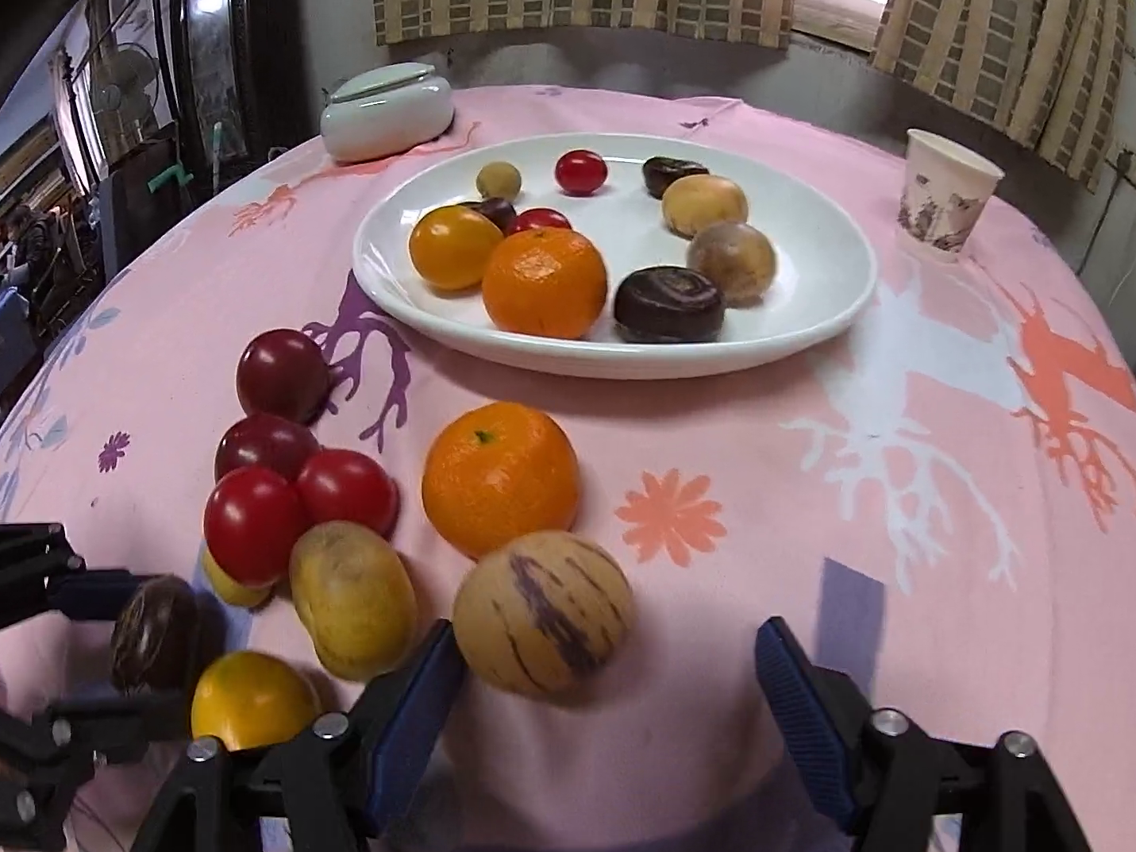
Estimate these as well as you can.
(1) Tell me how far it is between the tan round fruit at pixel (541,613) and the tomato at pixel (254,513).
Solution: 3.1 inches
(2) how far away is the white plate at pixel (827,269) from the speckled fruit at pixel (735,255)
Solution: 2.5 inches
(3) Find the distance between the tan round fruit at pixel (541,613) and the camera.
Solution: 3.6 inches
